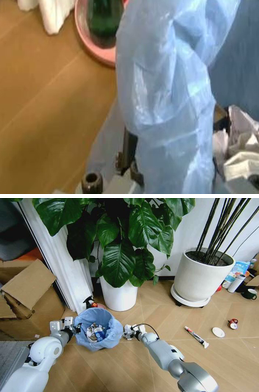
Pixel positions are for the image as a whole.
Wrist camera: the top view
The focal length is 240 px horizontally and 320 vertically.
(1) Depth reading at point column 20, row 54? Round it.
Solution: 51 centimetres
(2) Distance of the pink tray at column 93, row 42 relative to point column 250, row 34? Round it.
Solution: 36 centimetres
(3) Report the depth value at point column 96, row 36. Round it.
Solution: 50 centimetres
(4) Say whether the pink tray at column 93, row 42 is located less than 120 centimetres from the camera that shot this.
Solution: yes
